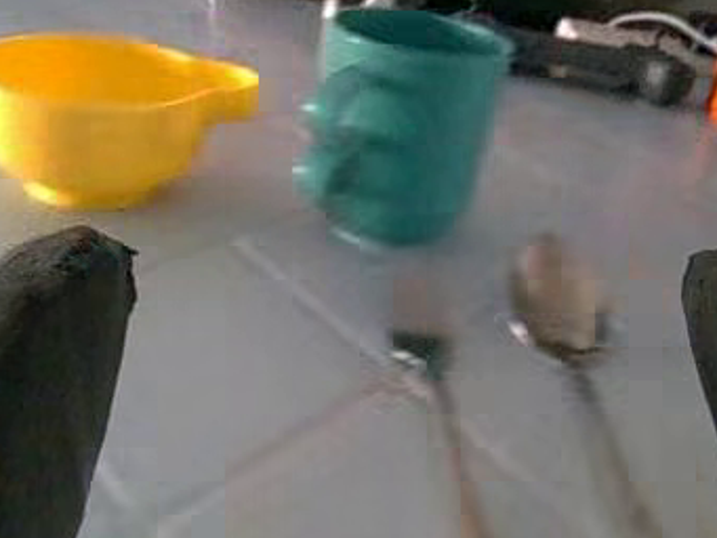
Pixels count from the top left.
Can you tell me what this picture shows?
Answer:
It is a blurry view between two dark gripper fingers of a yellow bowl, a teal mug, a fork and a spoon on a grey surface, with some clutter in the background.
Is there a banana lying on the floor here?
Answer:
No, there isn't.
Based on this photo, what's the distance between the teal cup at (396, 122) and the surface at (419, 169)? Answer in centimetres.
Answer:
2.4cm
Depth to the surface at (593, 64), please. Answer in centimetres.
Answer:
66.5cm
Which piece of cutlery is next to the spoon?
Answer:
A fork is next to the spoon.
